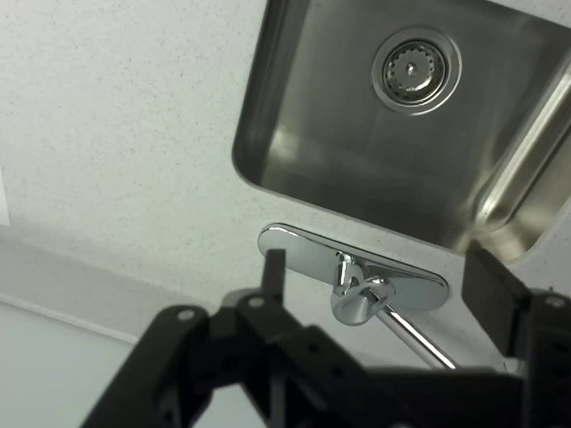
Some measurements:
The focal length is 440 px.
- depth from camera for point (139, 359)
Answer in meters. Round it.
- 0.10m.
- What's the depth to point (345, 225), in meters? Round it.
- 0.54m.
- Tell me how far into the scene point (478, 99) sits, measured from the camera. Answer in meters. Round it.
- 0.59m.
